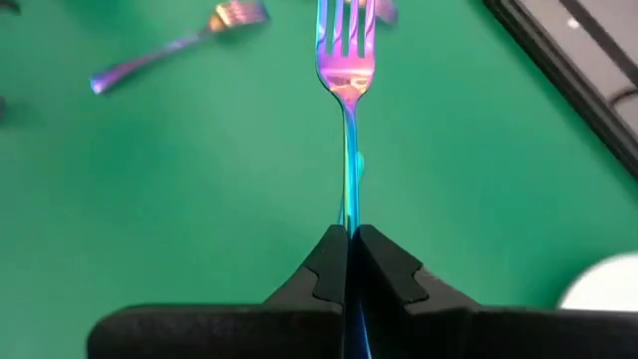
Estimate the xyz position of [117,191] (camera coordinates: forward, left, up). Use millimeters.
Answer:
(314, 199, -10)

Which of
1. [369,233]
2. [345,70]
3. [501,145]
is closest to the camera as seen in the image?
[369,233]

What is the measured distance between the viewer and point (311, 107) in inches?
13.51

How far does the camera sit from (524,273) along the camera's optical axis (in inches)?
12.95

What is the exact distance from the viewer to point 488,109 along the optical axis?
358 mm

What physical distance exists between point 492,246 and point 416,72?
0.204m

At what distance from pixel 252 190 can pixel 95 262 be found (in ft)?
0.529

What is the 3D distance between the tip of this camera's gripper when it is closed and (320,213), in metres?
0.216

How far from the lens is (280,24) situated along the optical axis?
35.7cm

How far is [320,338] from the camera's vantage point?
0.036 meters

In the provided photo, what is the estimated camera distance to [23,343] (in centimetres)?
28.6

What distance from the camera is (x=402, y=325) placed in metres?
0.062

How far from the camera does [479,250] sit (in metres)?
0.330

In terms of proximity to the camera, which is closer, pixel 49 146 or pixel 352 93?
pixel 352 93

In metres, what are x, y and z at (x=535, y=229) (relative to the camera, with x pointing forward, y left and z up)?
(0.338, -0.228, -0.051)

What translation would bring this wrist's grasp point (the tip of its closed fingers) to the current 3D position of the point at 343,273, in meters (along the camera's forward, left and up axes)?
(-0.039, 0.005, -0.002)

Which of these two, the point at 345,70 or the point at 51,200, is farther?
the point at 51,200

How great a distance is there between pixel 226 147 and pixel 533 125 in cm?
33.6

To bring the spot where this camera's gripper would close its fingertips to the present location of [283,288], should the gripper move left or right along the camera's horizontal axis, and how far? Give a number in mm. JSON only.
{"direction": "left", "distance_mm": 18}

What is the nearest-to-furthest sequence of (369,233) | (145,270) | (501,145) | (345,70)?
(369,233), (345,70), (145,270), (501,145)

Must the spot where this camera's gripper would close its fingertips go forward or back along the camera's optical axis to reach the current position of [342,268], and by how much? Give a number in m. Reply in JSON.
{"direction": "back", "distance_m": 0.036}

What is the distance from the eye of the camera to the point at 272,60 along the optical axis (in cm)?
34.9

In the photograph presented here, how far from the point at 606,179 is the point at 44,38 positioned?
2.043 feet

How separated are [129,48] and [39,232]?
20.3 centimetres

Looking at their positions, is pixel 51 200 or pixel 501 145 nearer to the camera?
pixel 51 200

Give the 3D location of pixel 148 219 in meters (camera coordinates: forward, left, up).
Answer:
(0.312, 0.167, -0.037)

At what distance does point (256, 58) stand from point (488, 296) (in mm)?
346
